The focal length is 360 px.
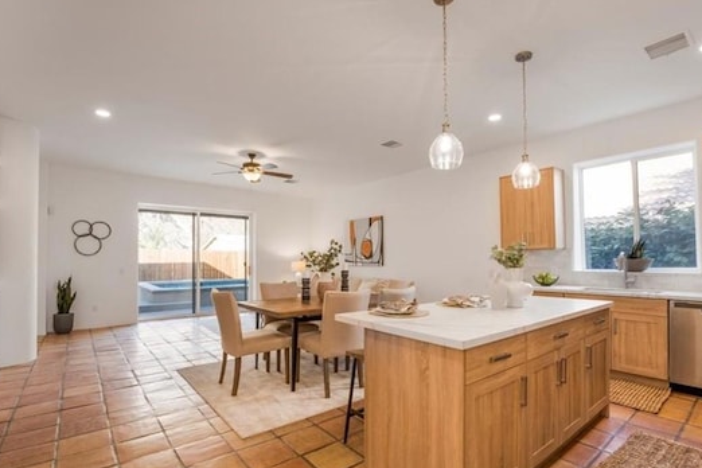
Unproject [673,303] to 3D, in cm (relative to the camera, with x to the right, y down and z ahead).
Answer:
(294, 63, 315)

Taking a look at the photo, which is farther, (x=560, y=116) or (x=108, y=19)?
(x=560, y=116)

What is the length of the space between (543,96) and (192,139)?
13.6ft

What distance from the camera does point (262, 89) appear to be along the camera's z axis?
136 inches

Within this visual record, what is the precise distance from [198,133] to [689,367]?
569cm

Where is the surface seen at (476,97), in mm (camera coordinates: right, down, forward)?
(1229, -1315, 3552)

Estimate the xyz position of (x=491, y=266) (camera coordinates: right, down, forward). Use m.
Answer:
(2.01, 0.48, 5.07)

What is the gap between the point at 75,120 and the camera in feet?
14.1

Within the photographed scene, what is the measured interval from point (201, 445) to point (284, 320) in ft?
6.27

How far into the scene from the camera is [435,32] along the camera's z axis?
2577 millimetres

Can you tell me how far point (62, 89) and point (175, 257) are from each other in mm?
4478

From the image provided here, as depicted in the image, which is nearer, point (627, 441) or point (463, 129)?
point (627, 441)

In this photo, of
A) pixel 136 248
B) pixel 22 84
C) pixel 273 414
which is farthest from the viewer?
pixel 136 248

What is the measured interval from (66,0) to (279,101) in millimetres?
1690

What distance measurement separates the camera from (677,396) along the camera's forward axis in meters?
3.08

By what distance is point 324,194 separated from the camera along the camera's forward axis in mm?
8722

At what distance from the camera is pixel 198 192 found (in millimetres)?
7603

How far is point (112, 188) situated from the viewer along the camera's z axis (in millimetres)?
6764

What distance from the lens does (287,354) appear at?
3594 mm

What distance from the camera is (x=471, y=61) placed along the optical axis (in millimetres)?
2910

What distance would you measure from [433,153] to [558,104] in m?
2.14

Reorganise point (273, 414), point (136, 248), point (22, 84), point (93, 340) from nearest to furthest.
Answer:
point (273, 414), point (22, 84), point (93, 340), point (136, 248)

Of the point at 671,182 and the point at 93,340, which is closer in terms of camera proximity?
the point at 671,182
